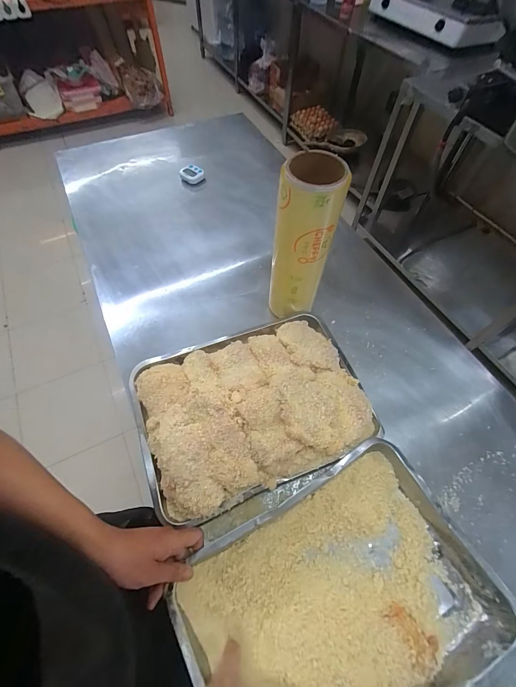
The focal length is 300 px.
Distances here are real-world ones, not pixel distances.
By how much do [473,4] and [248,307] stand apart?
2343 millimetres

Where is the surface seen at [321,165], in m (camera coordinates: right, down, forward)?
(0.092, -0.259, 0.440)

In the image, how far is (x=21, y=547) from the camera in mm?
284

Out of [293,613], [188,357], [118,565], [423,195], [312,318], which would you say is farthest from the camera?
[423,195]

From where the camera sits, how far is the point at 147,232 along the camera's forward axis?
820mm

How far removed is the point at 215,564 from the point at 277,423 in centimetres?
20.7

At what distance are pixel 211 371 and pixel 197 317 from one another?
0.193 m

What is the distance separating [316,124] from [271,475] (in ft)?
8.732

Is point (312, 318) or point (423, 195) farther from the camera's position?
point (423, 195)

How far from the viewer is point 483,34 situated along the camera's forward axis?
148.4 cm

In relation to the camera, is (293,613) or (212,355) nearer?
(293,613)

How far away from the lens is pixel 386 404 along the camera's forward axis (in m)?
0.578

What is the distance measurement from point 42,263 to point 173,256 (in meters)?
1.910

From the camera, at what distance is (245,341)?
561 mm

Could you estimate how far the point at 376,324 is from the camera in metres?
0.668

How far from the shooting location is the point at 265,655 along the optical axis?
1.218 ft

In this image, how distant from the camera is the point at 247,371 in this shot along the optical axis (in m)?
0.525

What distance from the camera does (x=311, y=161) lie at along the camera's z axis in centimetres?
43.9

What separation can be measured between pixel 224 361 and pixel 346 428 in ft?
0.765

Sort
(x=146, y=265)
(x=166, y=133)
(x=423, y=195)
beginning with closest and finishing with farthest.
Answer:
1. (x=146, y=265)
2. (x=166, y=133)
3. (x=423, y=195)

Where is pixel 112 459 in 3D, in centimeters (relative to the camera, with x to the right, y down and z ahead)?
(-63.9, 51.1, 132.8)

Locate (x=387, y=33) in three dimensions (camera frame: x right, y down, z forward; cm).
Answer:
(70.8, -169.0, 164.9)

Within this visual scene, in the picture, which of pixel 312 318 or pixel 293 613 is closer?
pixel 293 613
